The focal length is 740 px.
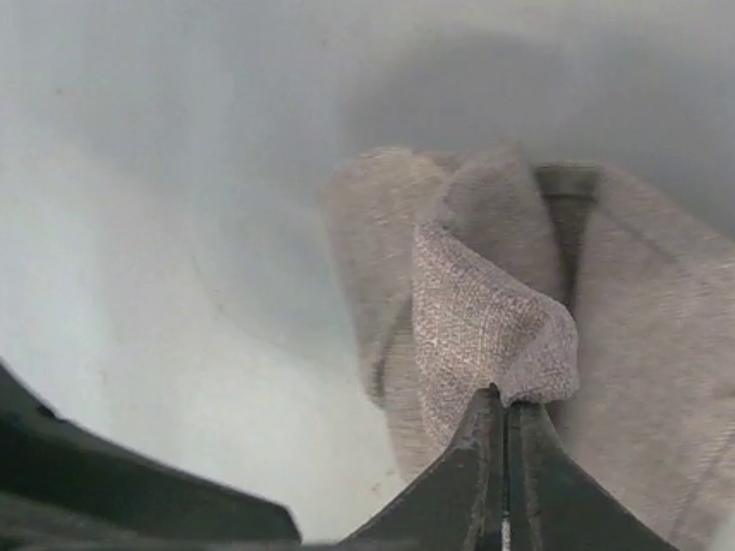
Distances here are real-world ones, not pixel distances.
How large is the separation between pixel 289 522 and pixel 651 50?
0.16 metres

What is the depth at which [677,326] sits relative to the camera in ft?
0.55

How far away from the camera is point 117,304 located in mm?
357

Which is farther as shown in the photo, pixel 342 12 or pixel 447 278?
pixel 342 12

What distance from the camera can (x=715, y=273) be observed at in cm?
16.2

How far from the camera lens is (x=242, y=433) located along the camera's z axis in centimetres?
31.3

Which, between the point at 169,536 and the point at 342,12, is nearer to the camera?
the point at 169,536

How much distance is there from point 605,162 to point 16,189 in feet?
1.03

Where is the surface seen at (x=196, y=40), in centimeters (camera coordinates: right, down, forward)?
(-5.8, -8.3, 28.3)

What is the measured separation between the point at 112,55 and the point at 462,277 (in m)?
0.22

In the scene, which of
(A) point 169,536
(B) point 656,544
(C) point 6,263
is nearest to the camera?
(B) point 656,544

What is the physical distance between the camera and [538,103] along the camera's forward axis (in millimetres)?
193

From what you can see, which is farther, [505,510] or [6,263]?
[6,263]

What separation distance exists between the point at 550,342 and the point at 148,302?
23.1 cm

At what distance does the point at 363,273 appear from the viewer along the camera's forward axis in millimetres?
219

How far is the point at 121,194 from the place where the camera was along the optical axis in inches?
13.23

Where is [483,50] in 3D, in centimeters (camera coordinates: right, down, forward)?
(3.2, -6.1, 20.1)

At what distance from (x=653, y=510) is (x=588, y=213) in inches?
3.15

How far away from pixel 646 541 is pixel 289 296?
8.38 inches

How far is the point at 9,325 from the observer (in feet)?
1.43

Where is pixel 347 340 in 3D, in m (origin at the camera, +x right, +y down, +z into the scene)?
(-0.006, 0.023, 0.260)

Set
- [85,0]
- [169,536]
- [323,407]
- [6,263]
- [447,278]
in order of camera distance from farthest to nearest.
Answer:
[6,263]
[85,0]
[323,407]
[169,536]
[447,278]

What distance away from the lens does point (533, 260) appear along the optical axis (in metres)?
0.18
